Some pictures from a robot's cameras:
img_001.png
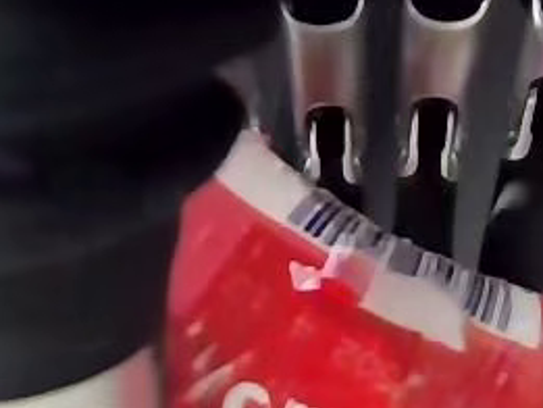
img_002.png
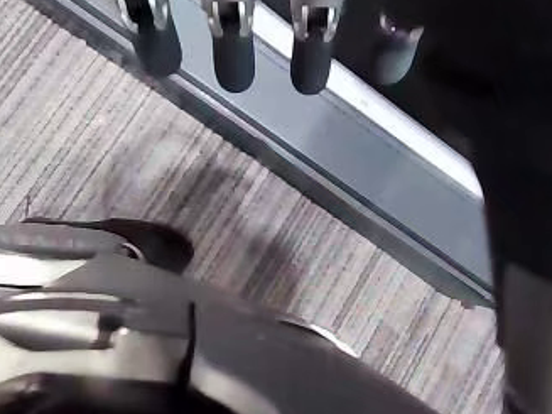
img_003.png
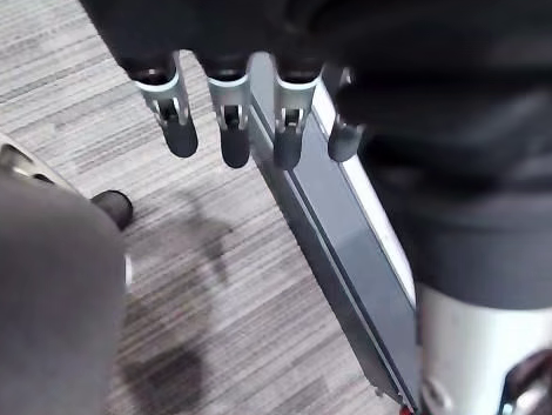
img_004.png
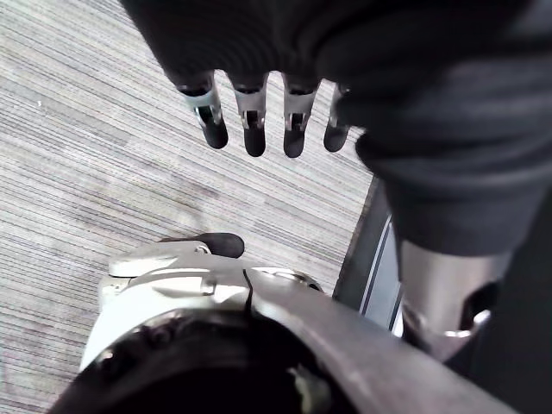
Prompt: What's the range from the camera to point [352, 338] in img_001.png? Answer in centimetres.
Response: Approximately 9 centimeters.

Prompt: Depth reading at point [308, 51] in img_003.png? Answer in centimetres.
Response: It's 7 centimeters away.

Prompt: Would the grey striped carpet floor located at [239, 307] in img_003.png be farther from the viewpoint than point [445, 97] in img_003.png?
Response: Yes.

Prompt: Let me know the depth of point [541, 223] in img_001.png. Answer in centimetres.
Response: I'd say 13 centimeters.

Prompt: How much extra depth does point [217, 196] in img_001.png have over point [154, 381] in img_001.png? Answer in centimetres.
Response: 2 centimeters more distance.

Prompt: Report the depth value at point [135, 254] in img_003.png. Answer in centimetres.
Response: About 56 centimeters.

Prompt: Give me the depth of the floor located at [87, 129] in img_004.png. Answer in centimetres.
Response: It's 52 centimeters away.

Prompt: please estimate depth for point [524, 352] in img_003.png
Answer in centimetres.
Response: Close to 8 centimeters.

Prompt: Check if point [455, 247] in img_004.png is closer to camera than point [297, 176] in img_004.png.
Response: Yes.

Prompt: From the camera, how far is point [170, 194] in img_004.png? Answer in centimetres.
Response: Point [170, 194] in img_004.png sits about 56 centimeters away.

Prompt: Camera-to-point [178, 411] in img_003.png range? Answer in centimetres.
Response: 55 centimeters.

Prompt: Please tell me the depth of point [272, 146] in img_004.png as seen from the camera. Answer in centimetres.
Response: Estimated at 64 centimeters.

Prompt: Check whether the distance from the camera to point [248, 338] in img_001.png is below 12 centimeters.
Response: Yes.

